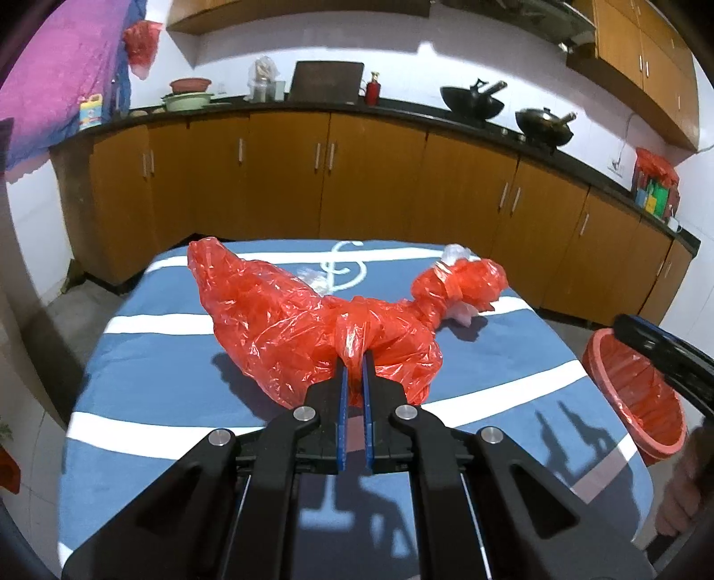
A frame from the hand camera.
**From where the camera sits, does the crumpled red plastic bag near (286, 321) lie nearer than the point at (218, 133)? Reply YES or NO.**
YES.

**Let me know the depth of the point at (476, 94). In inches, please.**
I'd say 33.7 inches.

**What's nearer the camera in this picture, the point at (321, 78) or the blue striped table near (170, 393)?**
The blue striped table near (170, 393) is the nearer one.

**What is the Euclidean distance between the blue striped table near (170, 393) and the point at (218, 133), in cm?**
Approximately 128.1 centimeters.

